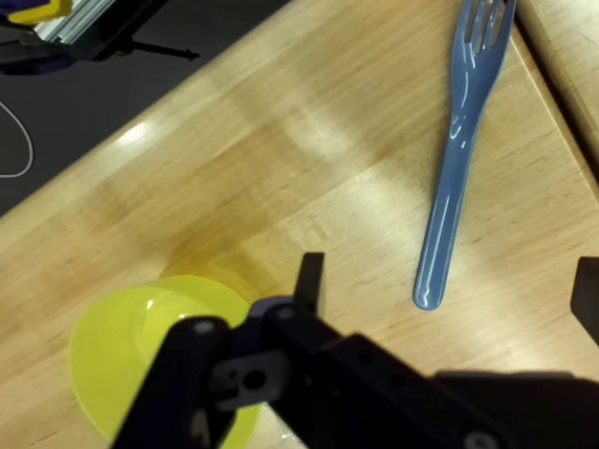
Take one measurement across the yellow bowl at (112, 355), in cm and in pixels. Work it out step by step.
Actual span ≈ 10.6 cm
Opposite edges: (75, 394), (205, 278)
Span in pixels = √((205 - 75)² + (394 - 278)²) = 174 px
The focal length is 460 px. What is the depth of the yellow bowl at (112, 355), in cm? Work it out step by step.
Distance = focal length × actual span / span in pixels = 460 × 10.6 / 174 = 28.0 cm
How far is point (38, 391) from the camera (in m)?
0.343
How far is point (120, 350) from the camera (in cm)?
29.8
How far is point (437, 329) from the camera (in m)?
0.276
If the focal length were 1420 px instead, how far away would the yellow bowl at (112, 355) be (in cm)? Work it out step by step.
Distance = focal length × actual span / span in pixels = 1420 × 10.6 / 174 = 86.5 cm
